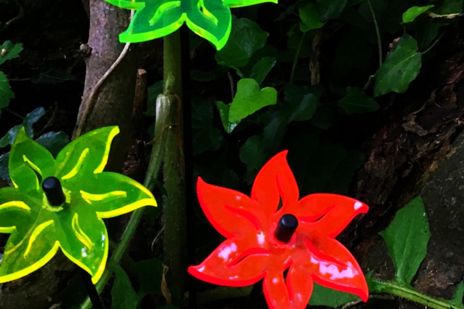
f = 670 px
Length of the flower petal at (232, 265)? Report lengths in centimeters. The maximum extent of the flower petal at (232, 265) is roughly 4.0 centimeters.
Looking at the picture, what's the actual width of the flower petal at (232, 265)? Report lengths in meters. The breadth of the flower petal at (232, 265) is about 0.023 meters.
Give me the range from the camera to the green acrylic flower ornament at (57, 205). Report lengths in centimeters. The green acrylic flower ornament at (57, 205) lies at roughly 34.6 centimeters from the camera.
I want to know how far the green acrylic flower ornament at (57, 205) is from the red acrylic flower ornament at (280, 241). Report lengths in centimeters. From the green acrylic flower ornament at (57, 205) to the red acrylic flower ornament at (280, 241) it is 11.6 centimeters.
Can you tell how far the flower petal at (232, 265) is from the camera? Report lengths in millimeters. The distance from the camera to the flower petal at (232, 265) is 335 millimeters.
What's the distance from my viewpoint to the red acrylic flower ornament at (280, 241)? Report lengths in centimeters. Looking through the camera, the red acrylic flower ornament at (280, 241) is about 33.3 centimeters away.
